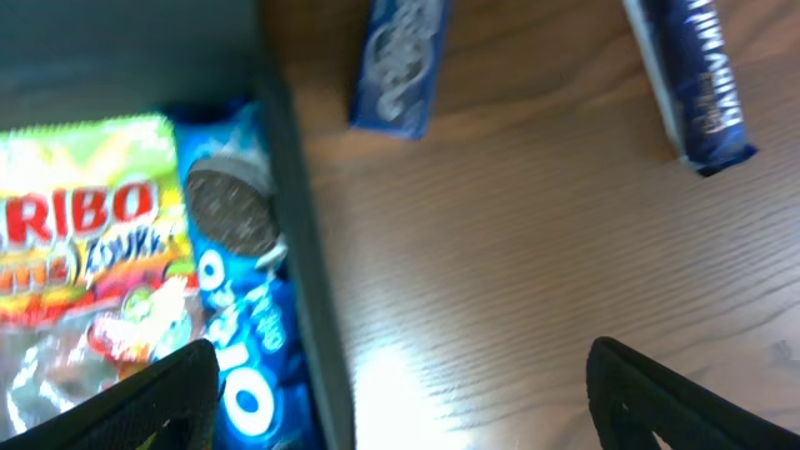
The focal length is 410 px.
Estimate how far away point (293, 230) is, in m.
0.146
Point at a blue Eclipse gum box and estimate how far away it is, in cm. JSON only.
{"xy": [401, 58], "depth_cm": 19.7}
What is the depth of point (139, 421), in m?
0.070
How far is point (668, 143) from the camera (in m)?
0.242
